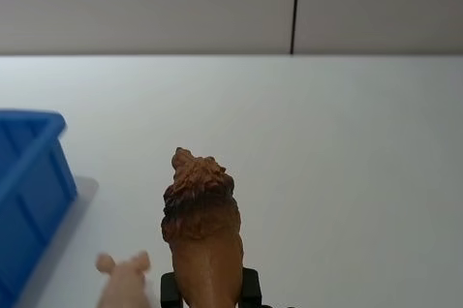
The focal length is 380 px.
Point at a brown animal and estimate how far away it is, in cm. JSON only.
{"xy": [201, 222], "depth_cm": 15.2}
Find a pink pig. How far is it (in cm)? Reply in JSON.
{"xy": [124, 299], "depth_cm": 18.9}
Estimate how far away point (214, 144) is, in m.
0.36
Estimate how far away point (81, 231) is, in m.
0.29
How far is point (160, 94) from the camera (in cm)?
44.0
